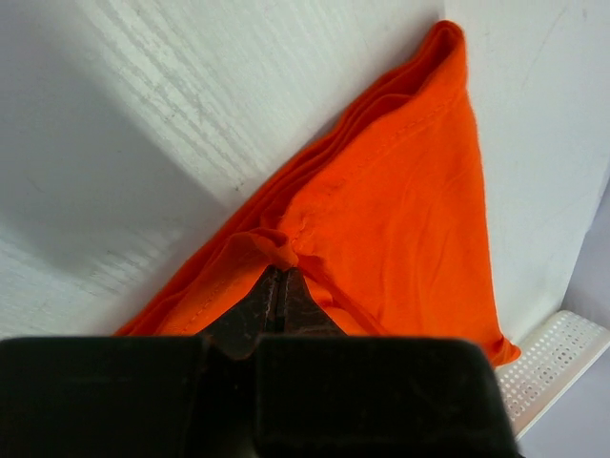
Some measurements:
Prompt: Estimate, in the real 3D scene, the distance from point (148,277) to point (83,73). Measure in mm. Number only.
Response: 71

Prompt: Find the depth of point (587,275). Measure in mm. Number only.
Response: 584

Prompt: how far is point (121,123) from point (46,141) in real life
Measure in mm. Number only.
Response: 19

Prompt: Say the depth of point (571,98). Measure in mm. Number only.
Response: 243

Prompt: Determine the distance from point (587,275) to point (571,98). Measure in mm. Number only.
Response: 467

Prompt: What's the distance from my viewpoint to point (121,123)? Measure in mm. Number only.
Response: 103

